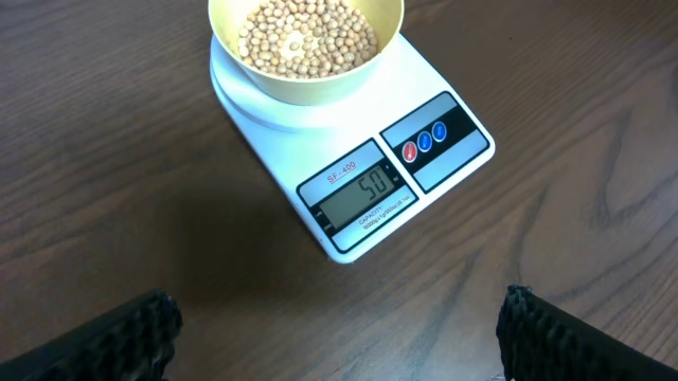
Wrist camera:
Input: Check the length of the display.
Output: 2.0 inches
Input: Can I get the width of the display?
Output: 0.8 inches
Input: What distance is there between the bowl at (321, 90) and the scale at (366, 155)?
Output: 2.2 inches
